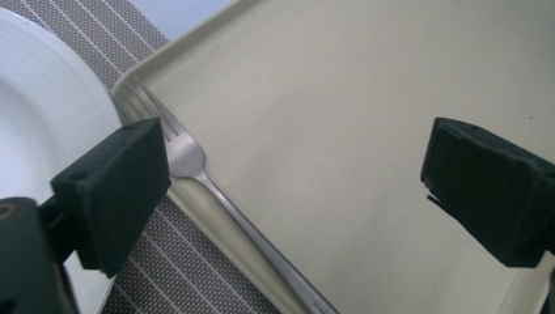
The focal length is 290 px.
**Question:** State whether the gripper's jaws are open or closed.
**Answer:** Open, with a wide gap

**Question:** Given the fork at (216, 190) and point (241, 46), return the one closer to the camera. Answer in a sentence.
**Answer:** In the comparison between the fork at (216, 190) and point (241, 46), the closer to the camera is the fork at (216, 190).

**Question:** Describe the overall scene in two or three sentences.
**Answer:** A metal fork lies along the edge of a beige tray, with part of a round white plate at the left. Underneath is a grey-brown patterned surface with pale stripes. Dark gripper fingers reach in from both sides of the view.

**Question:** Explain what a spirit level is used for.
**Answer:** It is used to check whether a surface is perfectly horizontal or vertical.

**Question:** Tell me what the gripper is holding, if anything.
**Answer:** It doesn't appear to be holding anything

